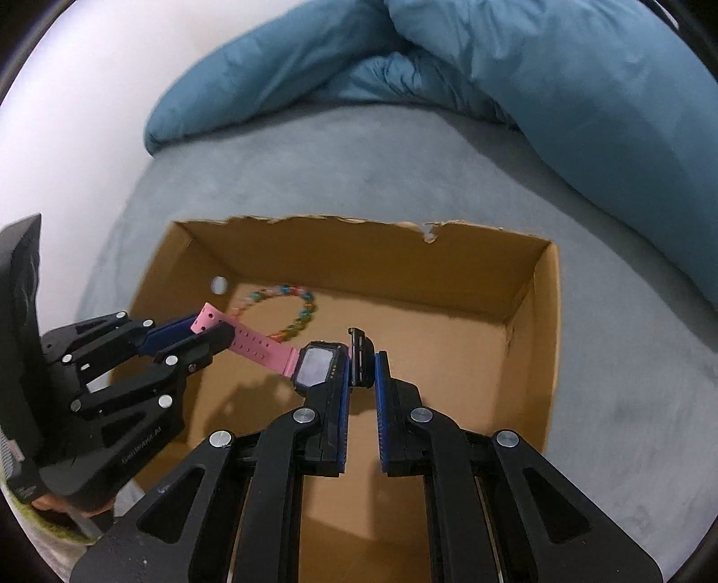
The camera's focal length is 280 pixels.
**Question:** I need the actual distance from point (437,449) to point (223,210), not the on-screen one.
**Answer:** About 42.5 centimeters, straight-line.

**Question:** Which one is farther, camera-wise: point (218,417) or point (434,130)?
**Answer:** The farther one is point (434,130).

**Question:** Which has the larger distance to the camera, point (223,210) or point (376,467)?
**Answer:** Point (223,210), by depth.

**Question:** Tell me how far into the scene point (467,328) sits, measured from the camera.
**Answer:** Maybe 21.4 centimeters.

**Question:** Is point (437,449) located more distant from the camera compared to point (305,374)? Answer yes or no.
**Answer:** No

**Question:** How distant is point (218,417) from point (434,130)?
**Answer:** 44.7 centimeters

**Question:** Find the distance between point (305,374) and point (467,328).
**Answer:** Looks like 13.1 centimeters.

